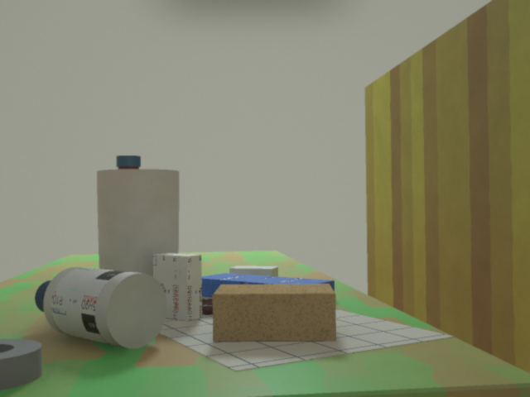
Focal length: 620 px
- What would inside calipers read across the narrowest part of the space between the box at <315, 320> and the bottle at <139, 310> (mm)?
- 38 millimetres
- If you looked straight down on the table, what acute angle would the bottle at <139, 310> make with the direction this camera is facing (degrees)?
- 49°
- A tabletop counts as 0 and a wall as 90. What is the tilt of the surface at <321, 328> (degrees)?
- 90°
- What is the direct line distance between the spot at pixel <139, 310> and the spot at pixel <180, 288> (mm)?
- 113 millimetres
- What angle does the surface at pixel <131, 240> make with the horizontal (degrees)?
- 89°
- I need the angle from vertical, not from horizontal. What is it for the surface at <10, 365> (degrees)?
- 0°
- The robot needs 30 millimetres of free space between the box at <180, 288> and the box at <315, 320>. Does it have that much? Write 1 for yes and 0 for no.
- 1
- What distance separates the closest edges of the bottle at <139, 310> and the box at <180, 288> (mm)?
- 66 millimetres
